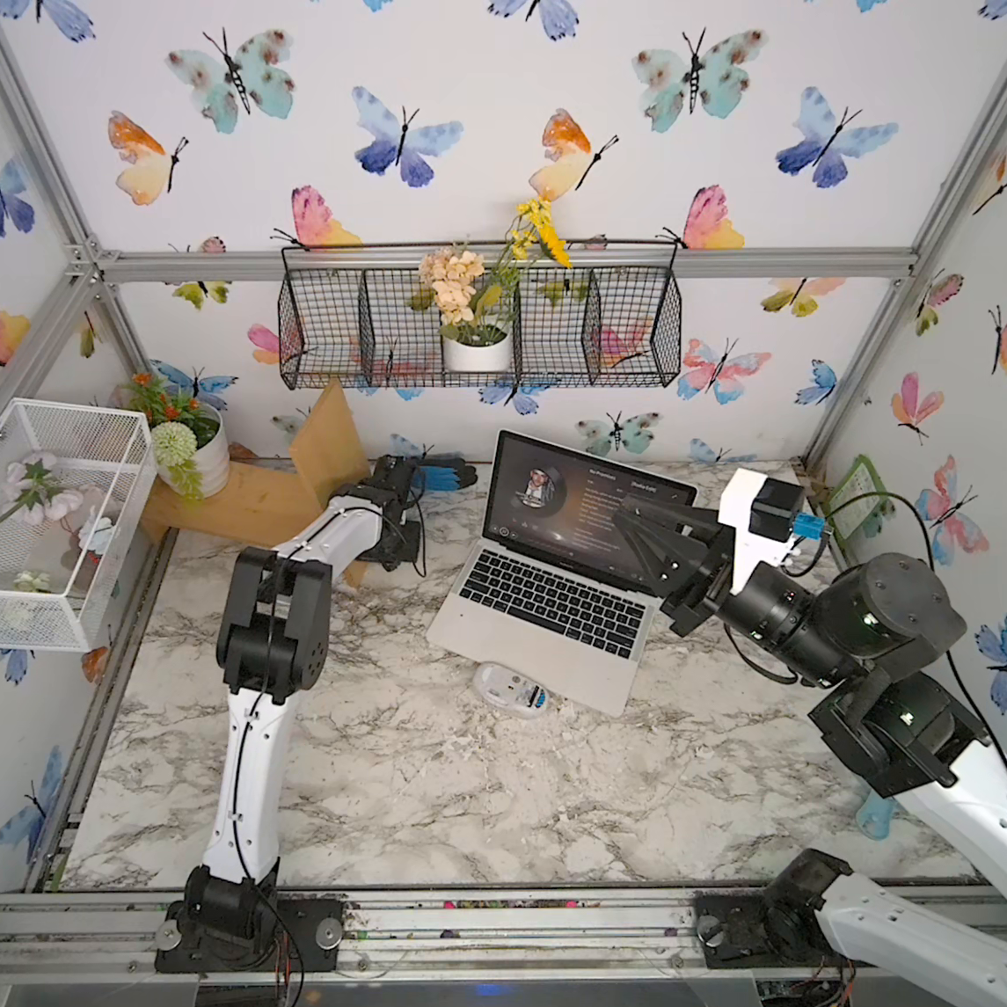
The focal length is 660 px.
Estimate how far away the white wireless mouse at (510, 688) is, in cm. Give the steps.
True span ≈ 10.8 cm
Opposite edges: (474, 673), (547, 702)
Apparent span = √((547 - 474)² + (702 - 673)²) = 79 px
Distance = focal length × true span / apparent span = 660 × 10.8 / 79 = 90.2 cm
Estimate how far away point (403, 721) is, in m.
0.92
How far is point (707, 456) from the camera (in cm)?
124.6
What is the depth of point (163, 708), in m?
0.93
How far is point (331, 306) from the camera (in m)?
0.98
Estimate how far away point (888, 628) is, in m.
0.42
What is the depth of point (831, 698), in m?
0.48
